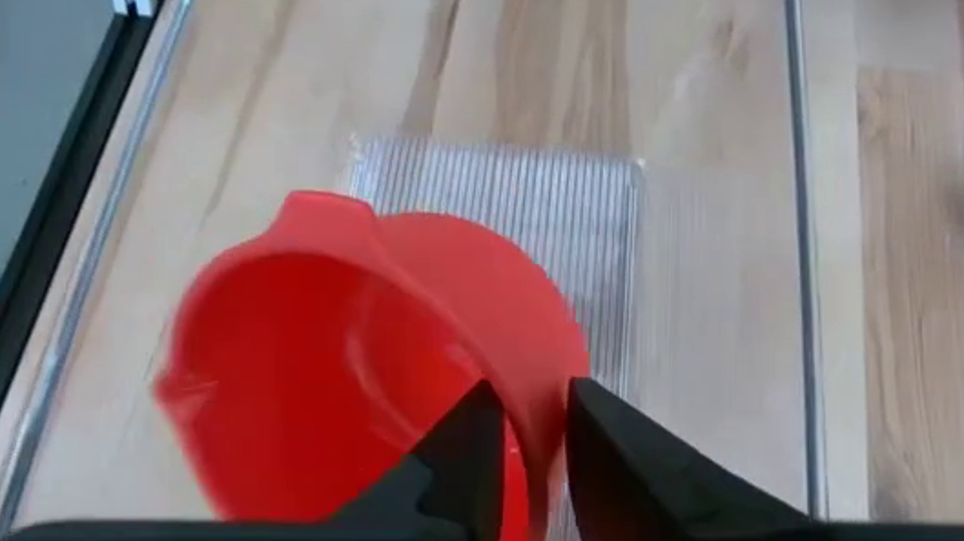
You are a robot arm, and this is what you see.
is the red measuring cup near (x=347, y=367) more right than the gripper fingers No.
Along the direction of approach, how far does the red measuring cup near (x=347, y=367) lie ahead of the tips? To be level with the red measuring cup near (x=347, y=367), the gripper must still advance 4.1 cm.
